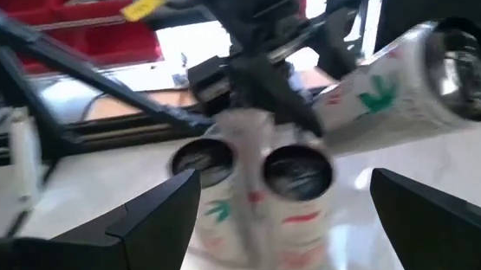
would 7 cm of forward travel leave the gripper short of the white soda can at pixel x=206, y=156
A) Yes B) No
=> A)
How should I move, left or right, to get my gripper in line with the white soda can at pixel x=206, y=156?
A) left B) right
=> A)
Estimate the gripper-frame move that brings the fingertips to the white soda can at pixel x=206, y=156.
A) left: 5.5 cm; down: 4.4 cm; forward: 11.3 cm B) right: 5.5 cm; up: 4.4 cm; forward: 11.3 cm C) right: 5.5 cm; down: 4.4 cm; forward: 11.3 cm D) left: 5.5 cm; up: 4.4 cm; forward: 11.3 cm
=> A)
